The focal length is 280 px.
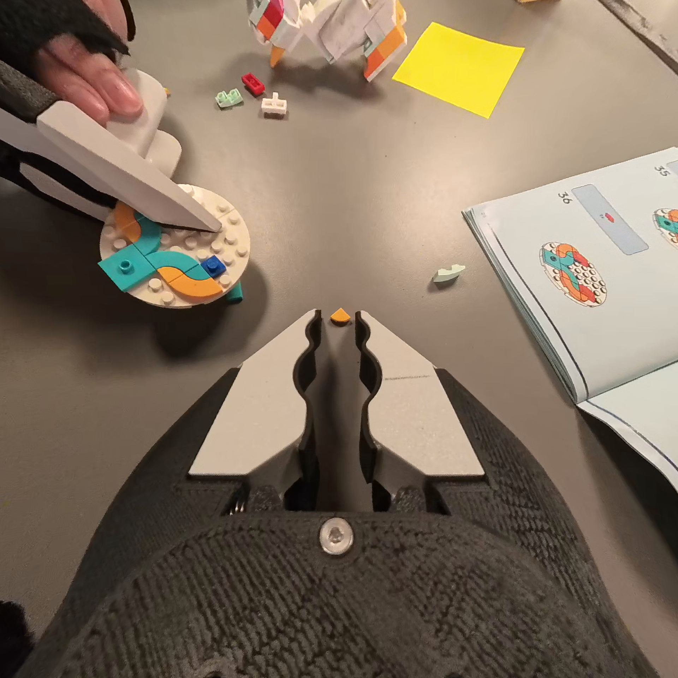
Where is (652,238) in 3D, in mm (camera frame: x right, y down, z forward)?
(190, -61, 173)

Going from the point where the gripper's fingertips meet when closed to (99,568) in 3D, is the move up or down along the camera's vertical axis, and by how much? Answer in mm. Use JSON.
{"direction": "down", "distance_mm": 54}

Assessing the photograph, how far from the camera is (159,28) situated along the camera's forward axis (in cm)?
21.6

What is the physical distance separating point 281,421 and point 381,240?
13.2cm

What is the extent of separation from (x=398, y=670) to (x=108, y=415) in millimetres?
155

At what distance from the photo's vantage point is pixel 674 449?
0.402ft

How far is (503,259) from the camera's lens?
16.8 centimetres

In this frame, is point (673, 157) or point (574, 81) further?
point (574, 81)

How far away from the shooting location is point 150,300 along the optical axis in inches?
4.89

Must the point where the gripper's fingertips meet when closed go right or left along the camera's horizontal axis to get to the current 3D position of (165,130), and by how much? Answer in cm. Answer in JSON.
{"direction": "left", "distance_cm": 11.4}

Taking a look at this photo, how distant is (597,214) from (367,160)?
5.92 inches

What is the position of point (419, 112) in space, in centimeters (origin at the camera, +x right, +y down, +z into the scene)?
(5.8, -16.2, 20.4)

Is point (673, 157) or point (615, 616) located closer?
point (615, 616)

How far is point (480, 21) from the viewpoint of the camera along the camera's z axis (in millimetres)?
236

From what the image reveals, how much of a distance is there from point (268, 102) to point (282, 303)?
0.147 meters

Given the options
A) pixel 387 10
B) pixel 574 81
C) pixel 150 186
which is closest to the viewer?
pixel 150 186

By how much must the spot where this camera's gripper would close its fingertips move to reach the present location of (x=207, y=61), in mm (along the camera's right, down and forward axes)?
(-96, -190, 55)

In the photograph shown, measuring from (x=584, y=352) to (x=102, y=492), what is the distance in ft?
0.799

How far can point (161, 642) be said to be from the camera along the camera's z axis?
3.9cm

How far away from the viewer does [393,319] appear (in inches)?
6.20

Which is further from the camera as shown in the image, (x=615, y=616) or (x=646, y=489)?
(x=646, y=489)

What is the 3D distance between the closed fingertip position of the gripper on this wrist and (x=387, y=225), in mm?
67

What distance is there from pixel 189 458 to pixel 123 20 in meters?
0.219

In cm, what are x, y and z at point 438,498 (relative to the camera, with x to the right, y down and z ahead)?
(2.1, 3.4, 6.1)

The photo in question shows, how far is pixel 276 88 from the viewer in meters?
0.204

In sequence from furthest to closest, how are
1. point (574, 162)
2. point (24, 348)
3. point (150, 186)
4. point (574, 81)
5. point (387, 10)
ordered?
1. point (574, 81)
2. point (574, 162)
3. point (387, 10)
4. point (24, 348)
5. point (150, 186)

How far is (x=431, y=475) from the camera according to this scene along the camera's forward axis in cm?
6.3
